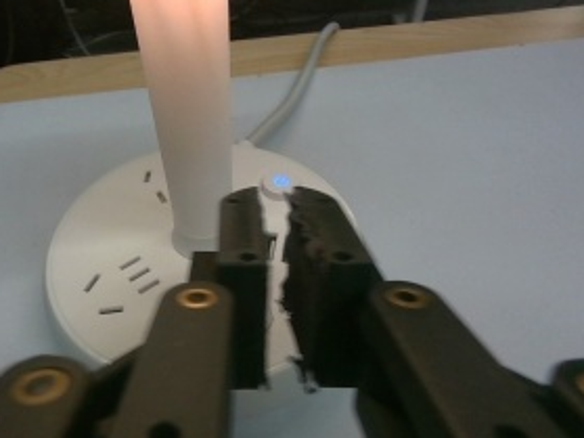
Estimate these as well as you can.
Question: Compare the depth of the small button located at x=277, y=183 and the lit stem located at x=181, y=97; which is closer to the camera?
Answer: the lit stem

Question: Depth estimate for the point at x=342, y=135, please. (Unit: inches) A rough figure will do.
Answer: approximately 10 inches

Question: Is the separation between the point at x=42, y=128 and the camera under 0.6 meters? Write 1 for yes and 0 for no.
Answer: 1

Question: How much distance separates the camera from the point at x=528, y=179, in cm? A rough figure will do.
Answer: approximately 25 centimeters

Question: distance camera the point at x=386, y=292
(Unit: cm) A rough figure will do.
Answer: approximately 8 centimeters

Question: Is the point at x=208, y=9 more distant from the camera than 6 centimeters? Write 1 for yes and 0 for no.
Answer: 1

